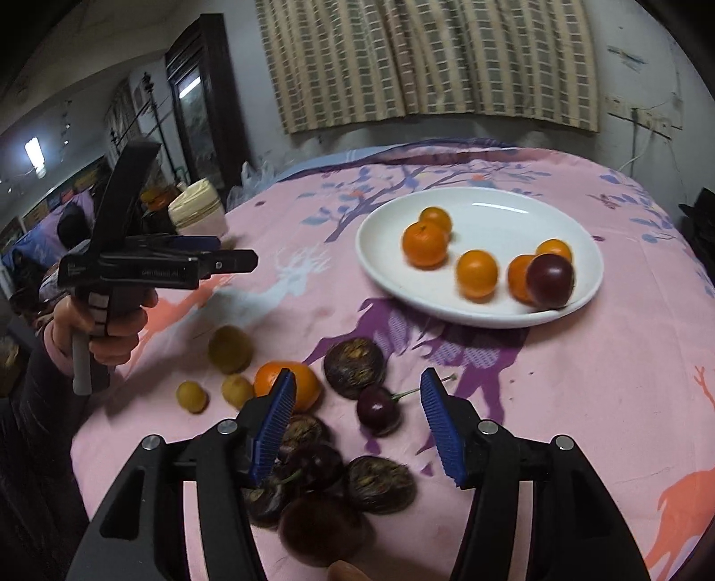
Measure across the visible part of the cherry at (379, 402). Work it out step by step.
Actual size: about 2.7 cm
Edges: (360, 392), (401, 415)
Size in pixels = sqrt((401 - 360)^2 + (415 - 392)^2) = 47 px
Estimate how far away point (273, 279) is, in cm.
31.0
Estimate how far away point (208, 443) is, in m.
0.065
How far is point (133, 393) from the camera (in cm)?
20.7
